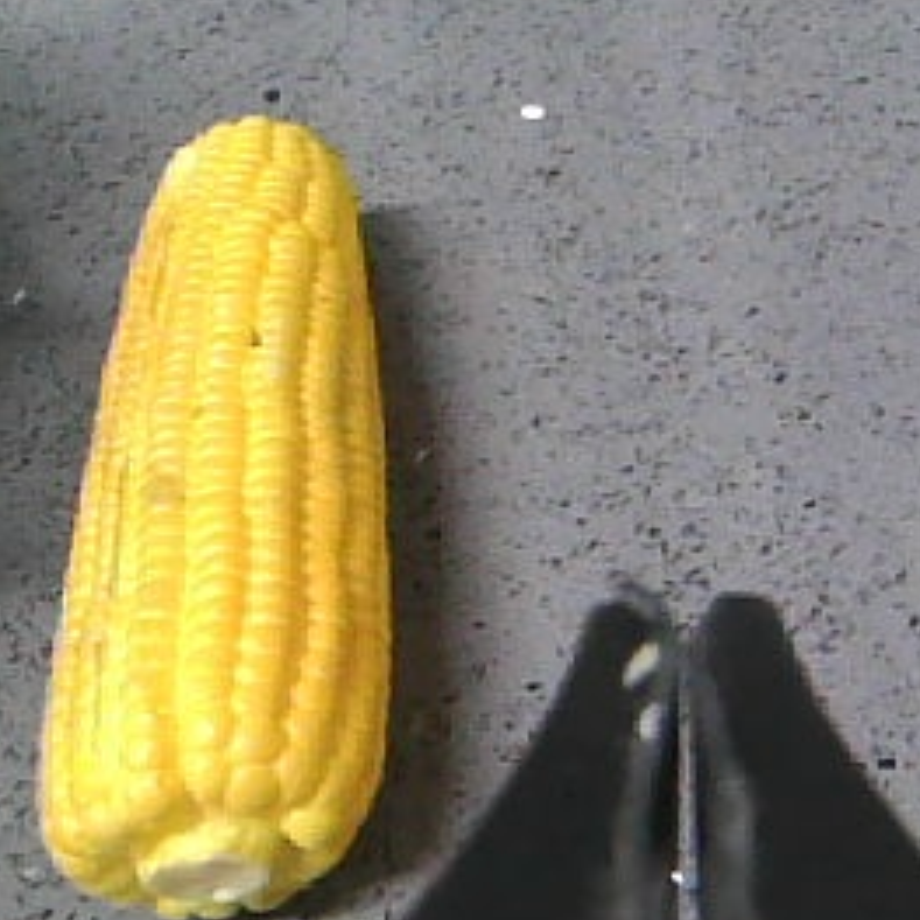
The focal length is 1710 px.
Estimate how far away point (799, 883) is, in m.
0.08
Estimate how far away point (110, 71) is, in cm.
43.7
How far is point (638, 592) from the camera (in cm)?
30.2
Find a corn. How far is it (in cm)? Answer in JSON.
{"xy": [222, 645], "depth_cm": 24.8}
